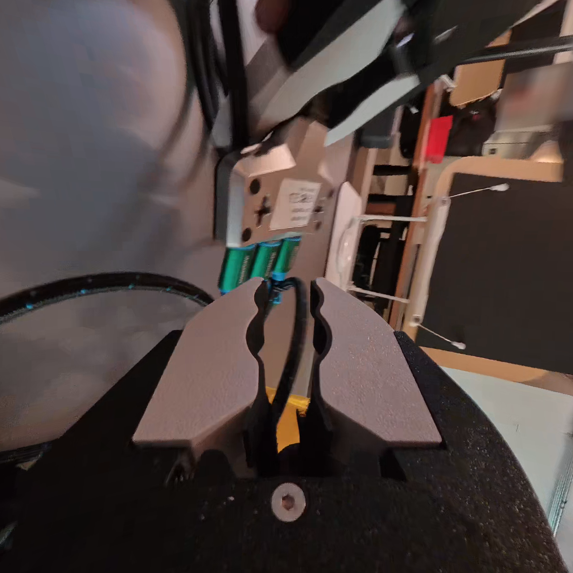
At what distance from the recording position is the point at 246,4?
13.7 centimetres

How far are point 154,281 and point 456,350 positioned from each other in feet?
1.64

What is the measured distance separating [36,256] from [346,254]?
498 mm

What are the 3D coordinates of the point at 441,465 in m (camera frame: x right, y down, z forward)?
(0.032, 0.037, 0.057)

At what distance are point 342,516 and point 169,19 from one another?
23.9 cm

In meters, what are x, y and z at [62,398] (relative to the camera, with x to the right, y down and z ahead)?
(-0.118, 0.060, 0.154)

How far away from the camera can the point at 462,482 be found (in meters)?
0.05

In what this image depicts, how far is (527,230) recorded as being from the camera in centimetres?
44.5

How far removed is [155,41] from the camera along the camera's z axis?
169mm

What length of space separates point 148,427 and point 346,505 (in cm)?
4.5

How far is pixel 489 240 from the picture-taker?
455 millimetres

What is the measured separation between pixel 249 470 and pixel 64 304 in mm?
121

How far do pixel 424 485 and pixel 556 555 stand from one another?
21mm

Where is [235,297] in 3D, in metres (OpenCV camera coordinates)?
(-0.019, 0.005, 0.111)

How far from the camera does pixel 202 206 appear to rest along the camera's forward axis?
0.727ft

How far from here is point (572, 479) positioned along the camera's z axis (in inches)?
135.77

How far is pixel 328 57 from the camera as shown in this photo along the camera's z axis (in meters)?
0.11

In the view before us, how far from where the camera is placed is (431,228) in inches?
18.28
